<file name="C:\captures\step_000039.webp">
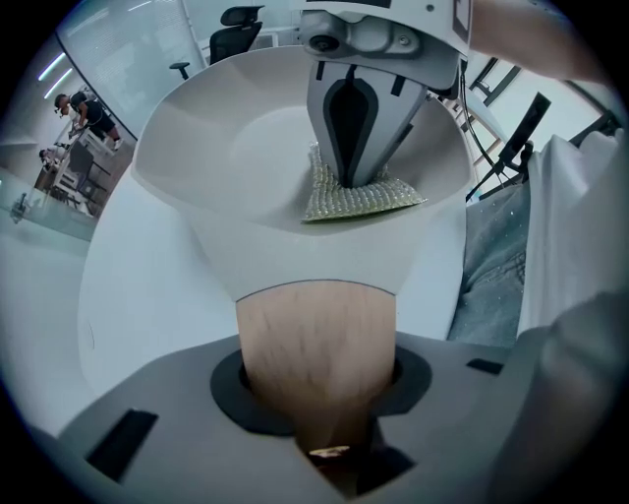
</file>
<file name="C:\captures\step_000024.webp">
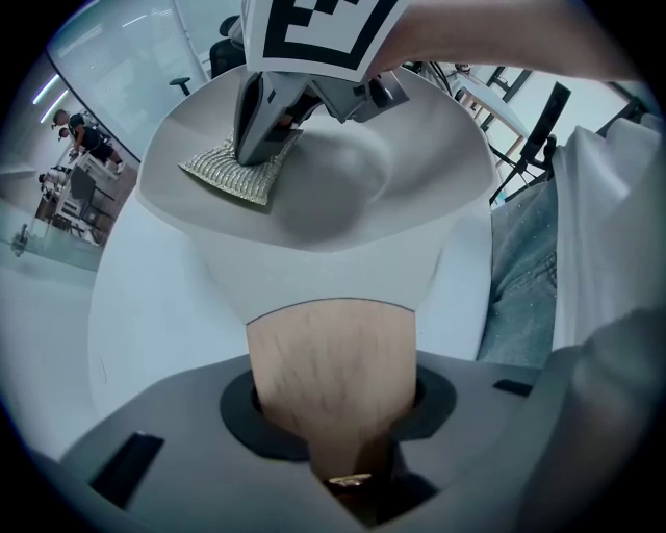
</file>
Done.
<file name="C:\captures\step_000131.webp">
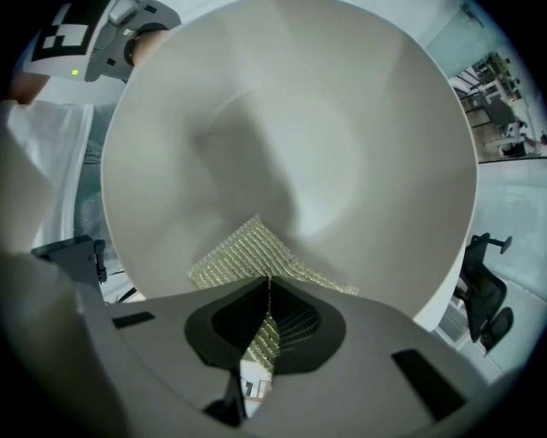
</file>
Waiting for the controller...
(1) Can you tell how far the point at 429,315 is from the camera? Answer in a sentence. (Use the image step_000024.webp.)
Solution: That's 15.0cm.
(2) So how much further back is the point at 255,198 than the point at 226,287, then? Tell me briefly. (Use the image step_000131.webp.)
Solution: Estimated 5.2cm.
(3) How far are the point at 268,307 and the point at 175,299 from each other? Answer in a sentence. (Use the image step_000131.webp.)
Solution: My estimate is 7.5cm.
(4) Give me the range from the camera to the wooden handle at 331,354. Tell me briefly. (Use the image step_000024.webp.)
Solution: Close to 5.2cm.
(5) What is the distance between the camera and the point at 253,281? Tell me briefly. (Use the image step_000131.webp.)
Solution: Somewhere near 9.5cm.
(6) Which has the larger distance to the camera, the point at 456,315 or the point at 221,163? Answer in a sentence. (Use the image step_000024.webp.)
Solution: The point at 456,315 is further away.
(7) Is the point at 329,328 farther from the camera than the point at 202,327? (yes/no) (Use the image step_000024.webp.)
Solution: No
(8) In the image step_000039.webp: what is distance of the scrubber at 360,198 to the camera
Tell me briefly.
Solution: Roughly 11.4cm from the viewpoint.
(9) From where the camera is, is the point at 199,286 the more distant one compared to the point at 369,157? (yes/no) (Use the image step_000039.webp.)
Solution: Yes
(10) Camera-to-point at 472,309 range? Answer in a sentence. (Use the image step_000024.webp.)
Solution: I'd say 15.4cm.
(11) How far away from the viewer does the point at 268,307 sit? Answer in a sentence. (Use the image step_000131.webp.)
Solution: The depth is 9.8cm.
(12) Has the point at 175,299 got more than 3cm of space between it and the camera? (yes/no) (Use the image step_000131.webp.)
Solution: Yes
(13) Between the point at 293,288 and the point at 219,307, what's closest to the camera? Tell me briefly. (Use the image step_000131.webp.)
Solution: the point at 219,307
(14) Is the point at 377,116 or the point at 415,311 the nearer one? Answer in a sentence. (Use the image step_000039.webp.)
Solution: The point at 377,116 is nearer.
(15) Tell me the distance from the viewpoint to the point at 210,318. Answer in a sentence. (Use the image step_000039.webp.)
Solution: The point at 210,318 sits about 12.7cm away.
